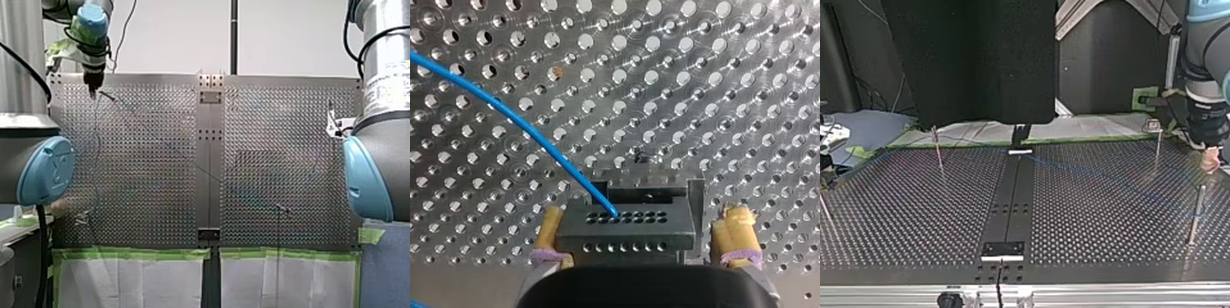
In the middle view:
Check whether the distance from the camera to the surface at (488, 236) is below 15 inches.
a) No
b) Yes
Answer: b) Yes
How far off is the surface at (688, 131) from the surface at (540, 198)?
a) 27.0 inches
b) 4.7 inches
c) 15.1 inches
d) 8.5 inches
Answer: b) 4.7 inches
Depth of the surface at (540, 198) from the viewer?
a) 11.5 inches
b) 23.8 inches
c) 5.5 inches
Answer: a) 11.5 inches
How far off is the surface at (674, 42) from whoever took this picture?
a) 42.2 inches
b) 9.4 inches
c) 25.5 inches
d) 15.5 inches
Answer: b) 9.4 inches
distance from camera to the surface at (518, 108)?
a) 4.7 inches
b) 10.3 inches
Answer: b) 10.3 inches
